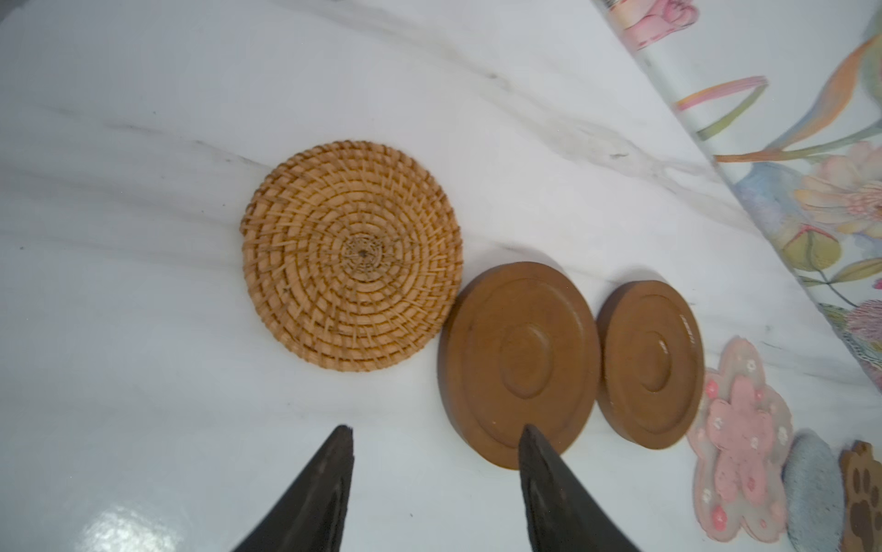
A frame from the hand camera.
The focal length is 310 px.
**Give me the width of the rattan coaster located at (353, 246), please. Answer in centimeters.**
10.5 centimetres

